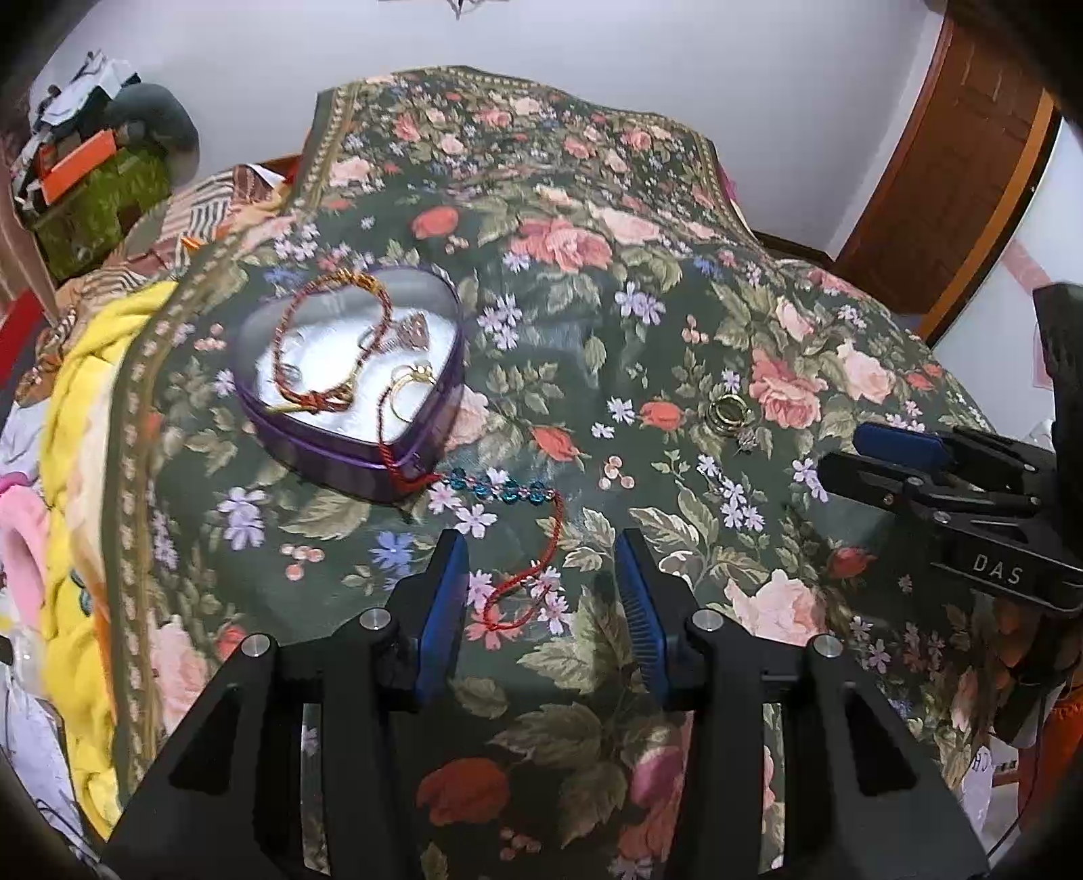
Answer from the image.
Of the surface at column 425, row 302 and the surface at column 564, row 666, the surface at column 564, row 666 is lower.
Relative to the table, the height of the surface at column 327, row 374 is 23 millimetres.
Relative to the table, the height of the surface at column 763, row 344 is 17 millimetres.
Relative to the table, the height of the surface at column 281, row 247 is 17 millimetres.
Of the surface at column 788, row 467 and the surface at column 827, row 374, the surface at column 788, row 467 is lower.
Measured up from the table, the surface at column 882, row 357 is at 49 millimetres.
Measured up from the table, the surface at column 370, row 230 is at 20 millimetres.
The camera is 132 millimetres above the table.
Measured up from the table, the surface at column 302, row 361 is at 22 millimetres.
